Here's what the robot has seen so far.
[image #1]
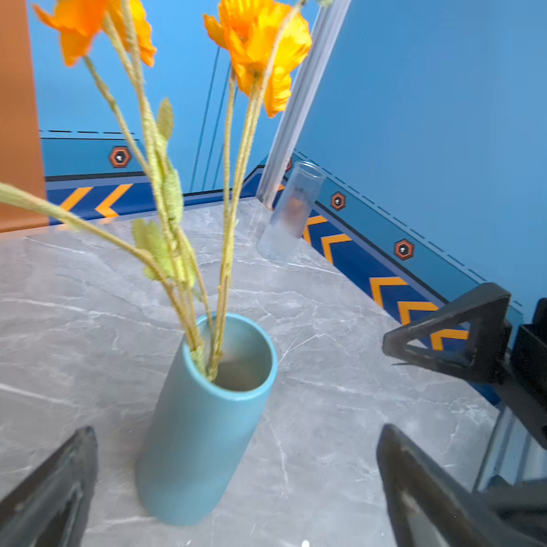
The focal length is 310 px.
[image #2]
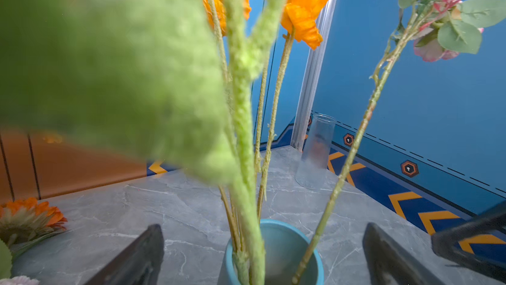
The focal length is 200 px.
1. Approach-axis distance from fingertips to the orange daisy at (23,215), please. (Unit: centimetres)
16.1cm
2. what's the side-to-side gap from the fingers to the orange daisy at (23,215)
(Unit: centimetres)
36.8cm left
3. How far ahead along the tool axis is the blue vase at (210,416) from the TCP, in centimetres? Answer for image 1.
8.0cm
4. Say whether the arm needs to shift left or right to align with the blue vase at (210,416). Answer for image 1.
Left
